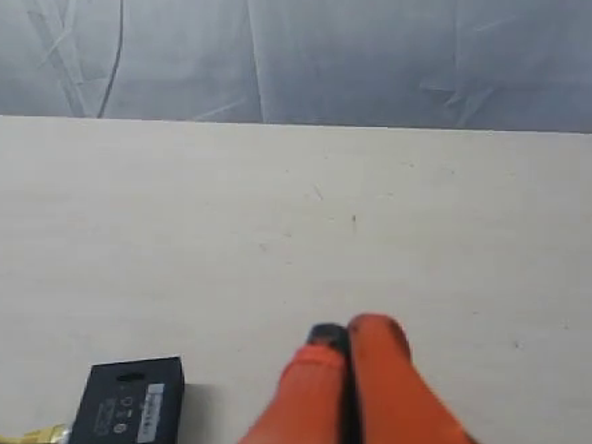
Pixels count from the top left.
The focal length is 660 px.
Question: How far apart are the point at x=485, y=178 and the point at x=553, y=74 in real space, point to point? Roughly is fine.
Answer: 231 mm.

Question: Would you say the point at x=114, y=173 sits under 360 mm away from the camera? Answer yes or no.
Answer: No.

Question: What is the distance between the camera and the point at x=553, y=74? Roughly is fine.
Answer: 752 mm.

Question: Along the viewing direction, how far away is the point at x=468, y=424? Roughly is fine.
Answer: 384 mm.

